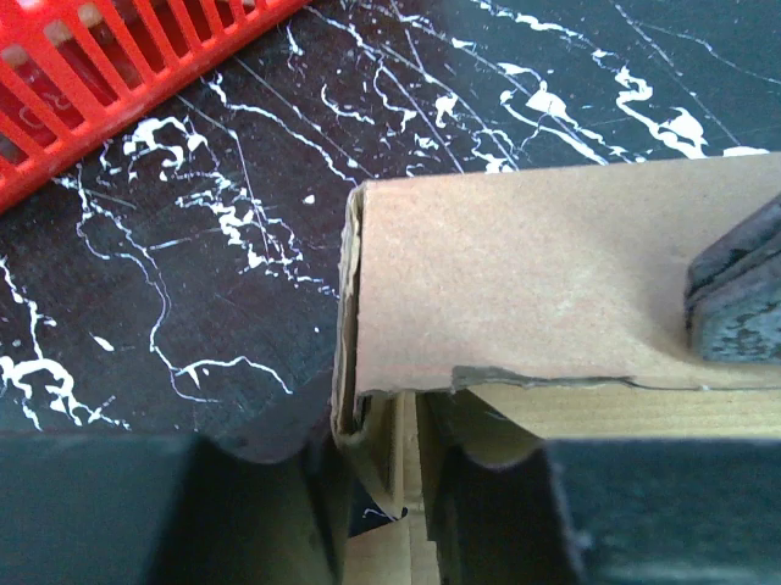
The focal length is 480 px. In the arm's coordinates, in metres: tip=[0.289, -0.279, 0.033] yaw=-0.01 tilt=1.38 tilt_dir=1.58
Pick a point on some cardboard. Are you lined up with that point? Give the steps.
Cardboard: at (525, 289)
Where the gripper would land, going straight down: (386, 358)
Offset right in the picture ≈ 0.030 m
Offset up in the picture ≈ -0.018 m (as if seen from straight overhead; perspective puts the point's pixel above the landing spot)
Picture right, in the arm's axes = (cos(yaw), sin(yaw)) = (cos(-0.01), sin(-0.01)) = (1.000, -0.010)
Picture up, in the arm's axes = (-sin(yaw), cos(yaw)) = (0.010, 1.000)
Move = offset right · picture right + offset up · picture up = 0.030 · (1.000, -0.010) + (-0.018) · (0.010, 1.000) = (0.030, -0.018) m
Target = tip + move = (0.289, -0.279) + (0.030, -0.018) = (0.319, -0.297) m
Length of the move = √(0.030² + (-0.018)²) = 0.035 m
Lined up (within 0.02 m)? 0.035 ≥ 0.02, so no
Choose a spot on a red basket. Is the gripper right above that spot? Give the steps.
Red basket: at (88, 66)
Where the gripper would land, going straight down: (386, 358)
Offset right in the picture ≈ -0.136 m
Offset up in the picture ≈ 0.139 m
Picture right, in the arm's axes = (cos(yaw), sin(yaw)) = (cos(-0.01), sin(-0.01)) = (1.000, -0.010)
Picture up, in the arm's axes = (-sin(yaw), cos(yaw)) = (0.010, 1.000)
Move = offset right · picture right + offset up · picture up = -0.136 · (1.000, -0.010) + 0.139 · (0.010, 1.000) = (-0.135, 0.140) m
Target = tip + move = (0.289, -0.279) + (-0.135, 0.140) = (0.154, -0.139) m
Length of the move = √((-0.135)² + 0.140²) = 0.194 m
Lined up (within 0.02 m)? 0.194 ≥ 0.02, so no
